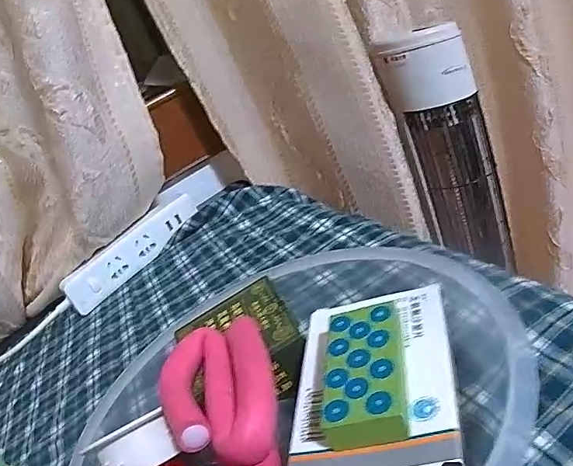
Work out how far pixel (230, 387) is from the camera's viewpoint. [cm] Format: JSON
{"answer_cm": 19.0}
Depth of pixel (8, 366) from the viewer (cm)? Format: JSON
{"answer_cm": 50.0}
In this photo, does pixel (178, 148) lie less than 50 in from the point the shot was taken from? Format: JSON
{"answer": true}
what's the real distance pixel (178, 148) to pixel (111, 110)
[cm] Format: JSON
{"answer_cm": 16.1}
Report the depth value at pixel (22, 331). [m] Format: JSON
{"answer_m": 0.561}
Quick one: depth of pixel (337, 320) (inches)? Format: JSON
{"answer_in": 7.7}
